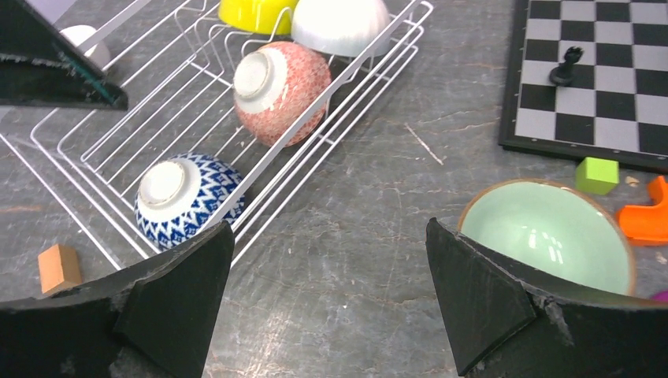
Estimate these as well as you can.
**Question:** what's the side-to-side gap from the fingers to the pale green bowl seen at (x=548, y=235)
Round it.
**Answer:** Approximately 18 centimeters to the right.

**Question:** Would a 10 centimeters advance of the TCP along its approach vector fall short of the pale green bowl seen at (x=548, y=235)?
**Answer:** No

